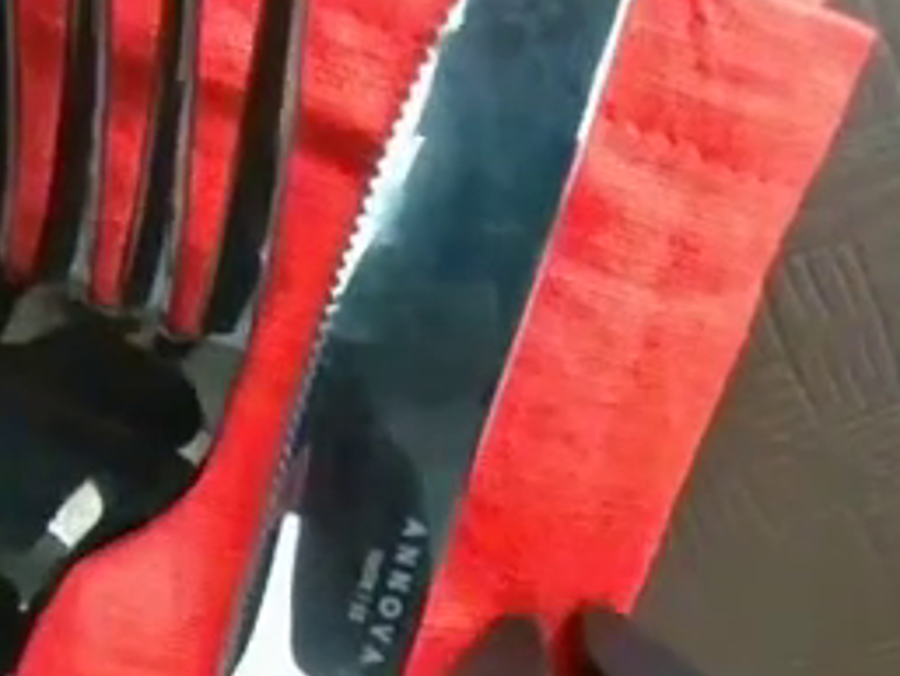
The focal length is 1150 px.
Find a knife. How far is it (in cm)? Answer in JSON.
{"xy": [439, 267], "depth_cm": 10.0}
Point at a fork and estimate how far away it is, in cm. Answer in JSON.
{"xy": [89, 411], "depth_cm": 10.3}
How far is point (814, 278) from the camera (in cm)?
10.3
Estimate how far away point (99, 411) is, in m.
0.10
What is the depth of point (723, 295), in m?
0.10
